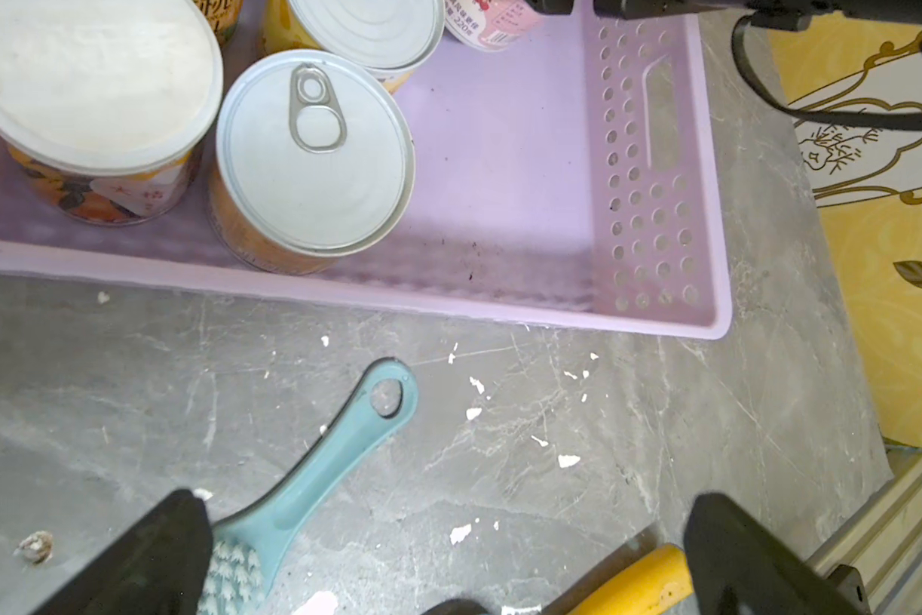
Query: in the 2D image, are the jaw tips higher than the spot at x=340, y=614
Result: Yes.
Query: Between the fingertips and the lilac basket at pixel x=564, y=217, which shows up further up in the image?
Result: The lilac basket at pixel x=564, y=217 is further up in the image.
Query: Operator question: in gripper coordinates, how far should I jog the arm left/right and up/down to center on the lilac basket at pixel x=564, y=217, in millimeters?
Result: Go 82 millimeters right and 52 millimeters down.
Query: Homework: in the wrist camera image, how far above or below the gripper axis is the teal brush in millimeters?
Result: About 105 millimeters down.
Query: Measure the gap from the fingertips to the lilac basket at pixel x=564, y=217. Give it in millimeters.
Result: Estimated at 257 millimeters.
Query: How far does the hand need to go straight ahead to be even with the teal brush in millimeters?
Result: Looks like 68 millimeters.
